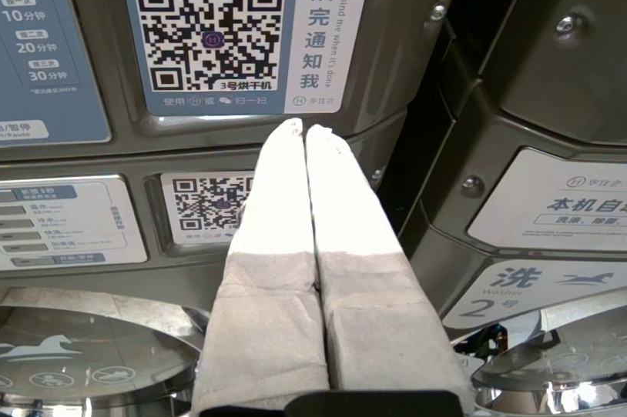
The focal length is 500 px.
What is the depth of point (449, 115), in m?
0.363
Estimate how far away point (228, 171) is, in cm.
31.2
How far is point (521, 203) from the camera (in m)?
0.355
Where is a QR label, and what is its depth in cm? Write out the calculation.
Pixel: (211, 19)
Endpoints: (141, 35), (281, 35)
Size in the image = 281 - 141 = 140 px
Physical size ~ 6.5 cm
Depth = focal length * physical size / size in the image = 500 * 6.5 / 140 = 23.2 cm
